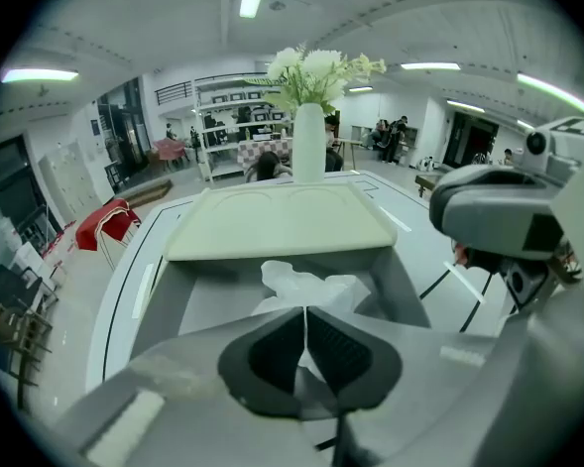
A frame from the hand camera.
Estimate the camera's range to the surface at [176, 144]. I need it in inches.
104.8
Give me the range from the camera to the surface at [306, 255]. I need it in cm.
13.6
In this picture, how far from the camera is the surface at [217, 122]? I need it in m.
2.319
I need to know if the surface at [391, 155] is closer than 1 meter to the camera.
no
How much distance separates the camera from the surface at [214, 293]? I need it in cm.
15.8
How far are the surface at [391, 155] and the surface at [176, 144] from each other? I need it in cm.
523.8
